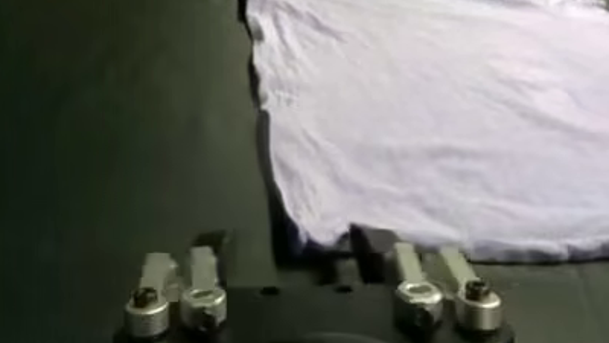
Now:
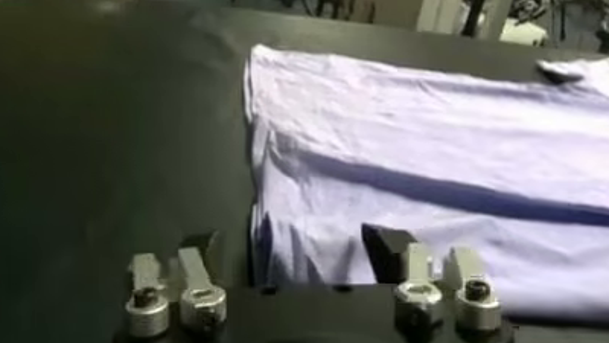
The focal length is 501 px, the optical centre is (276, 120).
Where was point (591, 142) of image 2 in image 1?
[527, 53]
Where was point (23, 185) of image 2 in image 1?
[49, 37]
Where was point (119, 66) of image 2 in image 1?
out of view
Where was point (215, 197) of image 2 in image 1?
[206, 61]
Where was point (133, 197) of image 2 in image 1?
[139, 54]
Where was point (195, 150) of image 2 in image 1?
[190, 25]
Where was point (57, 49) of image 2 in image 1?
out of view
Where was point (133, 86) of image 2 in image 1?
out of view
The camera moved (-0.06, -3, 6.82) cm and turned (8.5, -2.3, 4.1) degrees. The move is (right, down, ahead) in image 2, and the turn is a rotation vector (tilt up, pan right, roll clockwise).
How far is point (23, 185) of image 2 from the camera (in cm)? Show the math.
In image 1: (49, 37)
Lens distortion: small
With the camera's turn undone = (49, 37) rotated by (-8.5, 2.3, -4.1) degrees = (73, 128)
Parallax in y = 128 - 185 = -57 px
Pixels from centre = 128 - 120 = 8 px
Depth = (focal length * move down - pixels from centre * move ahead) / parallax = (501 * (-3) - 8 * 6.82) / (-57) = (-1503 - 54.56) / (-57) = -1557.56 / (-57) = 27.3 cm
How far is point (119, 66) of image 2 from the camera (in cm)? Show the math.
In image 1: out of view, so can't triangulate
Estimated depth ~ 41.7 cm
